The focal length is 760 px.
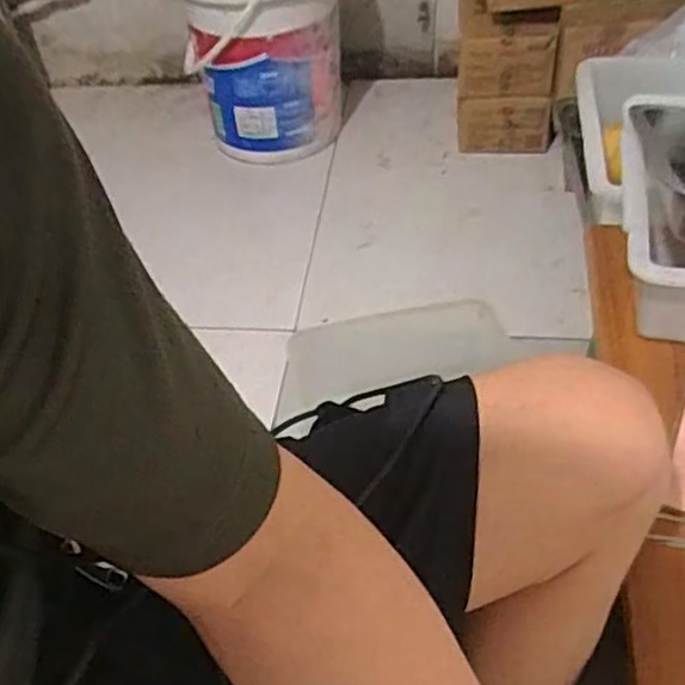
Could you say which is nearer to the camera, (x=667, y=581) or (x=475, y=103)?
(x=667, y=581)

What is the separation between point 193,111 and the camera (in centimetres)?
157.5

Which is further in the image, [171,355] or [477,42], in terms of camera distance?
[477,42]

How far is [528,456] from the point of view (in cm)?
40.6

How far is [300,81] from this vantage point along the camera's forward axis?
54.27 inches

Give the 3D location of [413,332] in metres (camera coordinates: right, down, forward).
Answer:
(0.081, -0.008, 0.894)

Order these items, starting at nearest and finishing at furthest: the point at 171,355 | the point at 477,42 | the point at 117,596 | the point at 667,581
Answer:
the point at 171,355
the point at 117,596
the point at 667,581
the point at 477,42

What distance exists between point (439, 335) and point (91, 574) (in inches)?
22.60

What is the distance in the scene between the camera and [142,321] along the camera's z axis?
247 millimetres

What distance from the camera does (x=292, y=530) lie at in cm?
30.0

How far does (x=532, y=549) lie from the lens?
1.380 feet

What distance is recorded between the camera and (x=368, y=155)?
5.010 feet

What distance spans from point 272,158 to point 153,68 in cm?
37.2

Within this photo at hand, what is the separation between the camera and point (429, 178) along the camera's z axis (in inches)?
58.15

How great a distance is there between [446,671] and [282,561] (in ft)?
0.272

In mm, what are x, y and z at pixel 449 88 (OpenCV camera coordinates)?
(201, -472, 1542)

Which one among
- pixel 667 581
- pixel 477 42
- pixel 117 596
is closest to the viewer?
pixel 117 596

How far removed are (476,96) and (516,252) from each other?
1.026 feet

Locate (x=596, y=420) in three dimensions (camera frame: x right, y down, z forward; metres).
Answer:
(0.136, 0.044, 0.412)

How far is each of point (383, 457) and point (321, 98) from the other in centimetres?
111.4

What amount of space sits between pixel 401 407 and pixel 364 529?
0.489 feet

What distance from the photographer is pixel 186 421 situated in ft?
0.864
